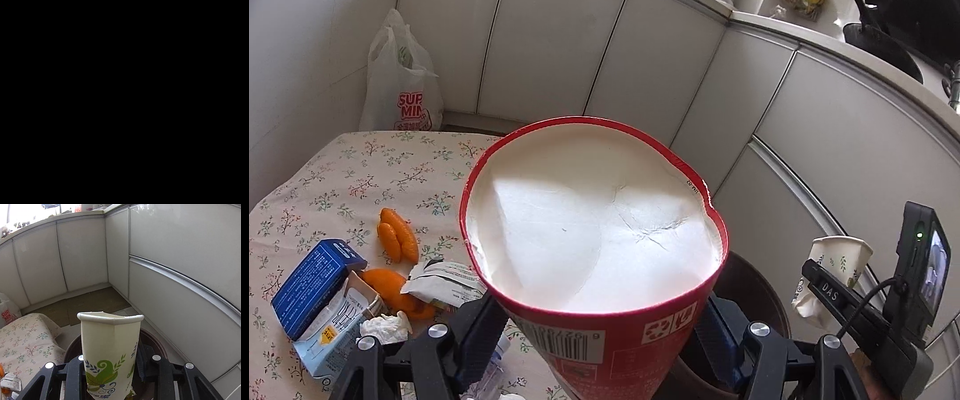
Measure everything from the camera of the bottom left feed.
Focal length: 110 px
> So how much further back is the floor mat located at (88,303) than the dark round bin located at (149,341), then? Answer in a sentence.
The camera's distance to the floor mat located at (88,303) is greater than its distance to the dark round bin located at (149,341) by 63.8 centimeters.
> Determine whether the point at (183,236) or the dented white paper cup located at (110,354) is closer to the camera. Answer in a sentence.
Of the two, the point at (183,236) and the dented white paper cup located at (110,354), the one nearest the camera is the dented white paper cup located at (110,354).
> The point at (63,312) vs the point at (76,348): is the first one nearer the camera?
no
